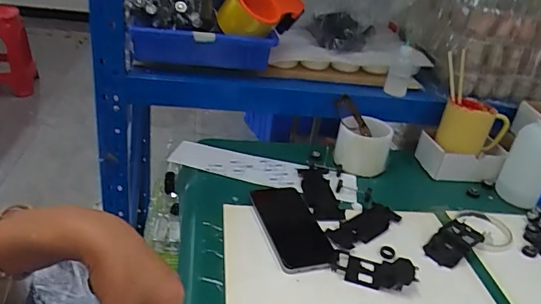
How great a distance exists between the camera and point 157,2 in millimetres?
802

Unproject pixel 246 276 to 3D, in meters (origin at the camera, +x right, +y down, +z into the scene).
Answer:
(-0.028, 0.144, 0.514)

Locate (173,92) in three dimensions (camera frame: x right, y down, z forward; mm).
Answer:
(-161, -98, 738)

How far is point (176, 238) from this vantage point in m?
0.936

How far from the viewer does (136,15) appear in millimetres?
815

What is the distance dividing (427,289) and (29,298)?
1097 mm

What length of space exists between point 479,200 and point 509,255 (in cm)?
13.7

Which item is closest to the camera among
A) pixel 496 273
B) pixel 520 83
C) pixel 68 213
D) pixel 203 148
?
pixel 68 213

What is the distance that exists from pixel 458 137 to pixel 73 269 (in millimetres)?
979

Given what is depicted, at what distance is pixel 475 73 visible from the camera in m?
0.812

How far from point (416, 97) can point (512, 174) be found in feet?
0.668

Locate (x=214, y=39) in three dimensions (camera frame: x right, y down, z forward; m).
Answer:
(-0.091, -0.182, 0.722)

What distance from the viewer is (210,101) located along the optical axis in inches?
30.07

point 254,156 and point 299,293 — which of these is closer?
point 299,293

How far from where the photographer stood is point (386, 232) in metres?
0.612

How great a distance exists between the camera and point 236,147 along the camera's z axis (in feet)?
2.536

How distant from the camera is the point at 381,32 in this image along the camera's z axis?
94.7cm

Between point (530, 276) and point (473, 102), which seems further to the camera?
point (473, 102)

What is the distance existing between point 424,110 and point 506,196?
200 millimetres

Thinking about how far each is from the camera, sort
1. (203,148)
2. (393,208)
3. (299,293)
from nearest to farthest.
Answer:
(299,293)
(393,208)
(203,148)

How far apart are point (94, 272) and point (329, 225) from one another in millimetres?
336

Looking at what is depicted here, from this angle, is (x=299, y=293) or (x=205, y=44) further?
(x=205, y=44)

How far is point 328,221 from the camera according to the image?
62.0 centimetres
